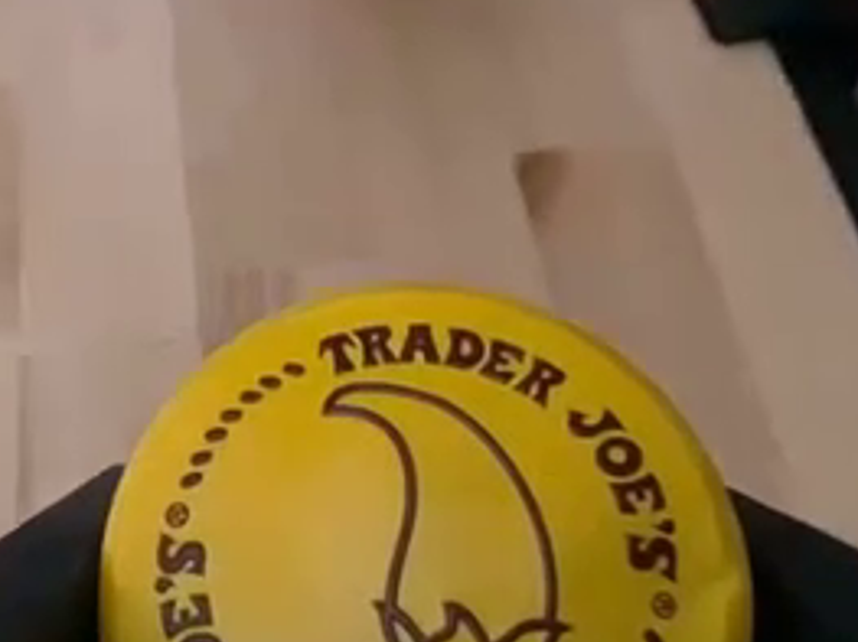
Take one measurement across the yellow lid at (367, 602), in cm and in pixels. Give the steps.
Physical size: about 4.7 cm
Endpoints: (102, 602), (748, 602)
Apparent size = 748 - 102 = 646 px
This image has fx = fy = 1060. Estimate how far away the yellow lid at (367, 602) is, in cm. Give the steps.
Distance = focal length * physical size / apparent size = 1060 * 4.7 / 646 = 7.7 cm
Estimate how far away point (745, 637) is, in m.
0.076
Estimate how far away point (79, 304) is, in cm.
28.1
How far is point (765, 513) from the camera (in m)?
0.093
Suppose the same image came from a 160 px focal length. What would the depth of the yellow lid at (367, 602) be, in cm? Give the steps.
Distance = focal length * physical size / apparent size = 160 * 4.7 / 646 = 1.2 cm
